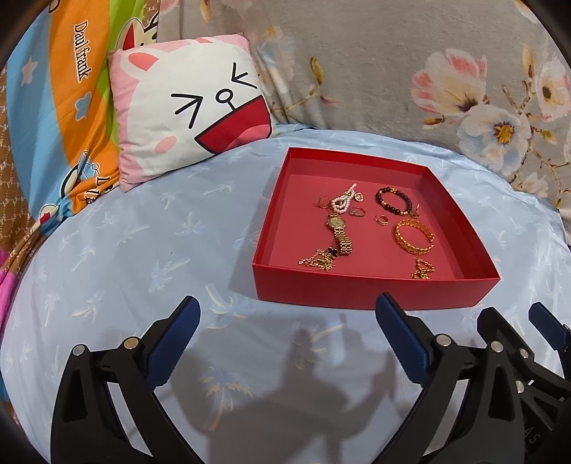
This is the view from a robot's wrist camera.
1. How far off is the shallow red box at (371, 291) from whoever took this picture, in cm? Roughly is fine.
16 cm
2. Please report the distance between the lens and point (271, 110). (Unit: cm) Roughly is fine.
53 cm
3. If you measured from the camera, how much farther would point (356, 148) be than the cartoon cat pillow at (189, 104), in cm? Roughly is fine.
8 cm
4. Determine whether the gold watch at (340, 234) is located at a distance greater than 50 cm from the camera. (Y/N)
N
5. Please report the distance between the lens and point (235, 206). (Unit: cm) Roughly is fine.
29 cm
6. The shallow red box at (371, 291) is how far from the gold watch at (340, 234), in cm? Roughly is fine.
10 cm
